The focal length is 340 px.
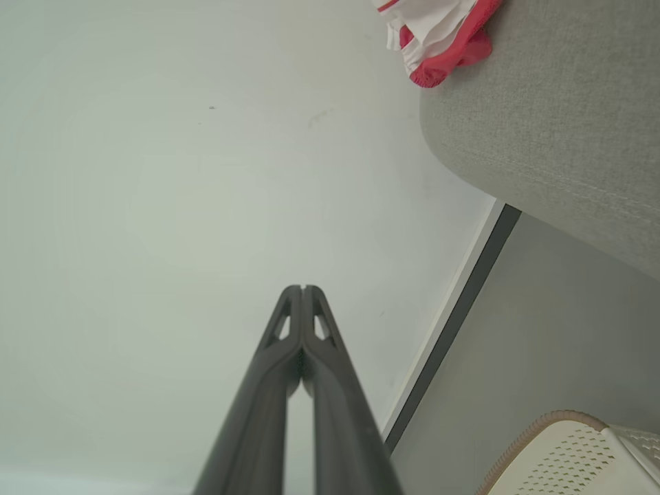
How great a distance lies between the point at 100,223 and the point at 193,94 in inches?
10.97

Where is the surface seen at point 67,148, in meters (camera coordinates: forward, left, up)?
(0.518, 0.421, 0.161)

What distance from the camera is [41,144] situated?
1.671 feet

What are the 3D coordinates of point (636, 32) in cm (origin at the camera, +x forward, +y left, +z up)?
(16.8, -14.6, 10.2)

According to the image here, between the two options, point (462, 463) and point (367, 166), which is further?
point (462, 463)

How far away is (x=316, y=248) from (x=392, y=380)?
1.296ft

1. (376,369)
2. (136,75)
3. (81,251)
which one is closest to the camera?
(136,75)

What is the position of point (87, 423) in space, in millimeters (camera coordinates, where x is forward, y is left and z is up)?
(726, 579, -418)

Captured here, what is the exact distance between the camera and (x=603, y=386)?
47.3 cm

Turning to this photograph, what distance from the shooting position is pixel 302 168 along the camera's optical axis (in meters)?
0.589

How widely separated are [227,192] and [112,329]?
1.252 ft

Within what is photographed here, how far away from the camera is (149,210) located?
0.576 m

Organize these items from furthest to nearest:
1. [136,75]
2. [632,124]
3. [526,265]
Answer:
1. [526,265]
2. [136,75]
3. [632,124]

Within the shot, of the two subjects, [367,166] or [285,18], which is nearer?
[285,18]

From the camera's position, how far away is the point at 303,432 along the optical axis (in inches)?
32.17

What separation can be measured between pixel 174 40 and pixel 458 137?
428 mm

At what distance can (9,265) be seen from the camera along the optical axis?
56.7 centimetres

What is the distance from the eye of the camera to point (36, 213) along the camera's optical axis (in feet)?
1.787

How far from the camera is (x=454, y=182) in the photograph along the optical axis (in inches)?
25.12

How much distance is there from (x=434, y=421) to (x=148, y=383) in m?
0.691

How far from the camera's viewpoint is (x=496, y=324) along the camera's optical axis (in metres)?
0.702

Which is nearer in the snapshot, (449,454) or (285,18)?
(285,18)

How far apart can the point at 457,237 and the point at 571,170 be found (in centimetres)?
47.5
